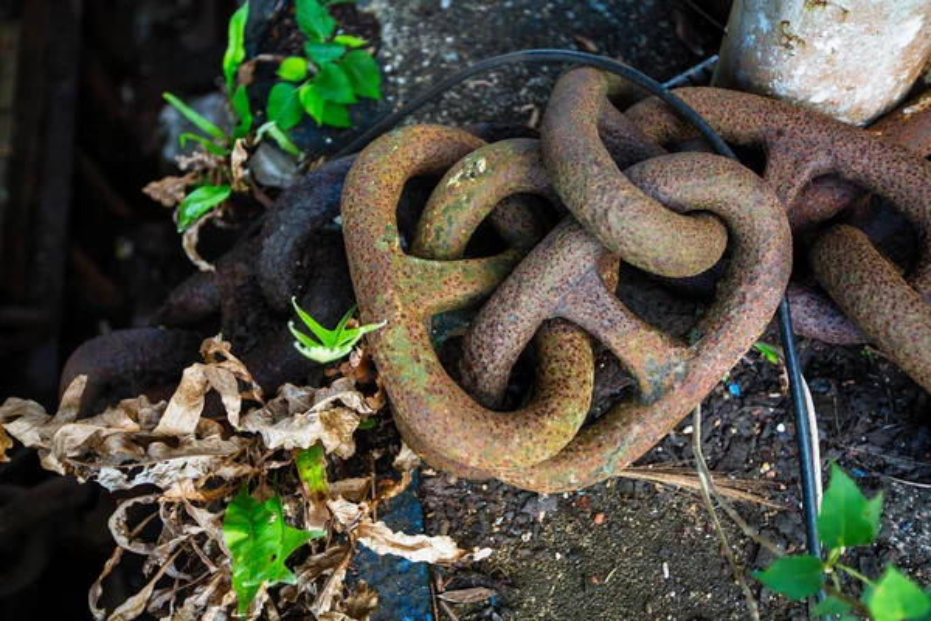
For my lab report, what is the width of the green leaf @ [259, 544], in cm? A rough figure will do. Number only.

6

